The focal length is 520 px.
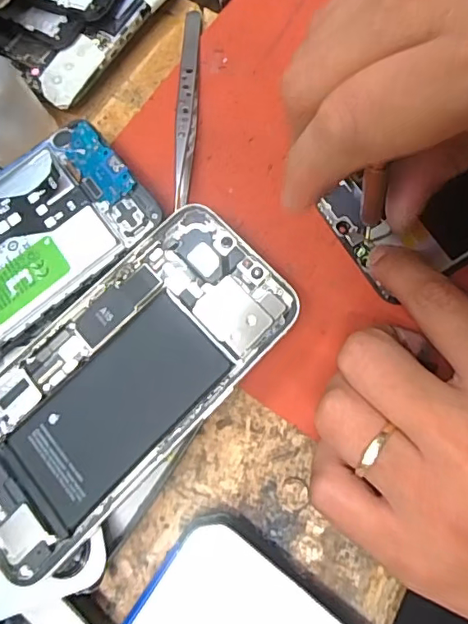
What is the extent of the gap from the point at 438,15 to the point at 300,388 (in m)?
0.157

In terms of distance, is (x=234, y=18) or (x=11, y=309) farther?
(x=234, y=18)

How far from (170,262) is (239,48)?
0.134 metres

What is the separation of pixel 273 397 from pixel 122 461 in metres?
0.065

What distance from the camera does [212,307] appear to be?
219 millimetres

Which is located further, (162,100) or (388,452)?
(162,100)

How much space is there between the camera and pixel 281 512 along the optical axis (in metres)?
0.230

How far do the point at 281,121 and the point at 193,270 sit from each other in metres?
0.099

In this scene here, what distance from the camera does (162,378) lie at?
0.220 metres

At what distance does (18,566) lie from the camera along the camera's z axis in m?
0.211

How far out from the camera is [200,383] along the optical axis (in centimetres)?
21.7

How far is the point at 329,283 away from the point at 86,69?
0.165m

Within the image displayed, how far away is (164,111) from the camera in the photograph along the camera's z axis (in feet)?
0.864

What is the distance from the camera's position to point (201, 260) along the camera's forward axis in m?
0.223

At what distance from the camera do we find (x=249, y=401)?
0.239 m

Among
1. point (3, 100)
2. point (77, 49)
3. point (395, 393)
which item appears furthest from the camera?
point (77, 49)

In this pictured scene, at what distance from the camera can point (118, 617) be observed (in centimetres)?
22.6

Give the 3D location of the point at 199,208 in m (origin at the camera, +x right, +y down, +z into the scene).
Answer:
(-0.015, -0.048, 0.227)

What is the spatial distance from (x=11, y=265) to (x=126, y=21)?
141 mm

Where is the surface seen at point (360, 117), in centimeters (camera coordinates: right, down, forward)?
(3.2, -5.0, 12.3)

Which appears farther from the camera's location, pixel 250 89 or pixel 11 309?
pixel 250 89

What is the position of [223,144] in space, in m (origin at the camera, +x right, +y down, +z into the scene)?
(-0.005, -0.088, 0.258)

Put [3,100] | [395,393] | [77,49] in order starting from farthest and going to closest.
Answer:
[77,49], [3,100], [395,393]
